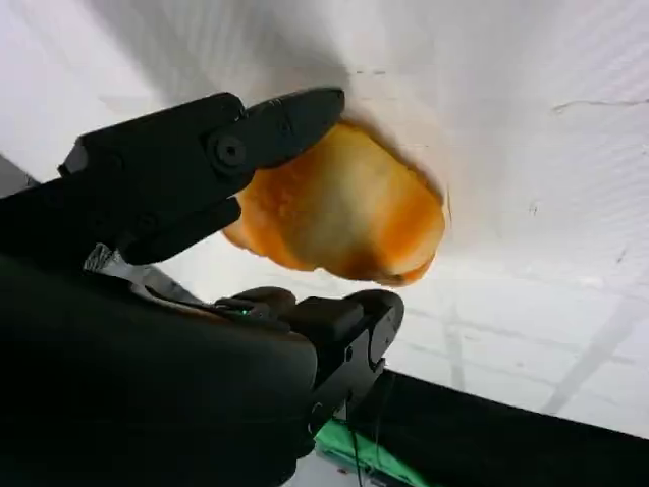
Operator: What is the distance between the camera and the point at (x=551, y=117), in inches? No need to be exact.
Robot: 5
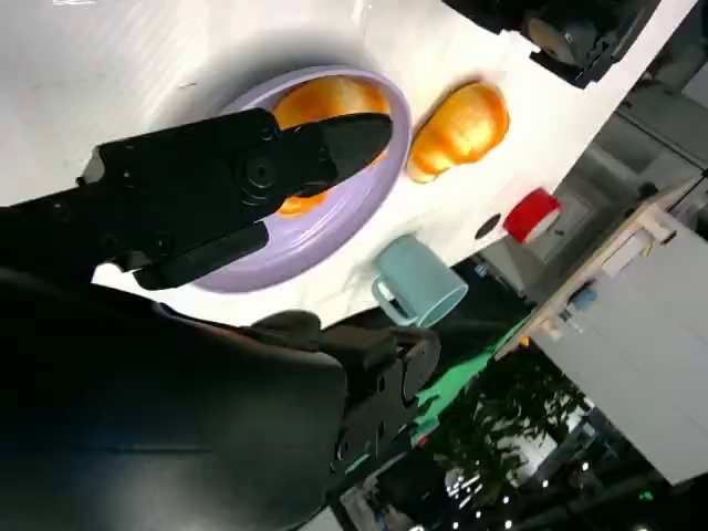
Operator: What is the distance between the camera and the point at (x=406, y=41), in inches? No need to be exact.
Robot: 12
